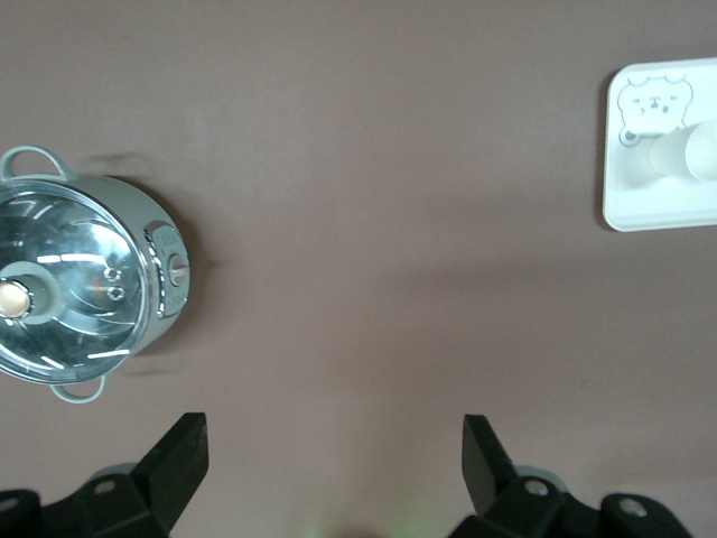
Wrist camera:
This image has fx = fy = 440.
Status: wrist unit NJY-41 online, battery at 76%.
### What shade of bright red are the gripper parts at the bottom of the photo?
They're black, not red

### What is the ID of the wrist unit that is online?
NJY-41

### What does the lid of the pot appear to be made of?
It appears to be made of clear glass with a metal rim.

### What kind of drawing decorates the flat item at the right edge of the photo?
A cartoon bear

### Give the depth of the tray at 661,206 relative to the camera. Use centimeters. Digits only.
61.6

